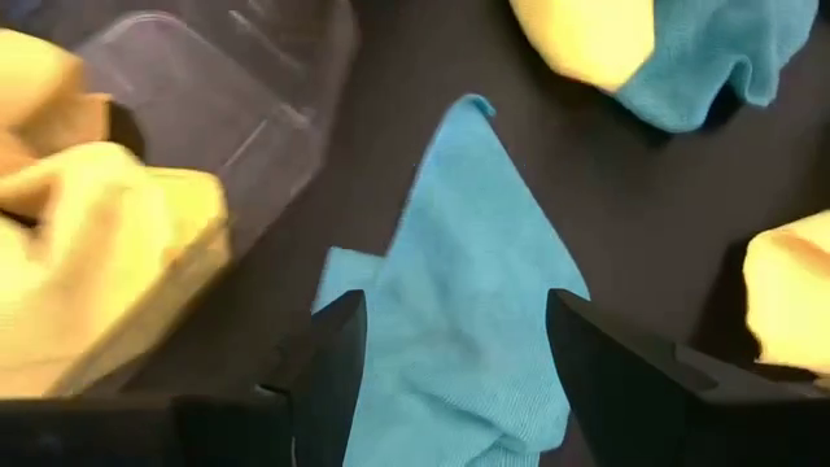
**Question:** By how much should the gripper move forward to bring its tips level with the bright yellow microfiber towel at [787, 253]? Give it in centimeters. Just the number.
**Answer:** 15.6

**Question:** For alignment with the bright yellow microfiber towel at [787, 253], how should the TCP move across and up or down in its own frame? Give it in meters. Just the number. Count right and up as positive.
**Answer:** (0.232, -0.051)

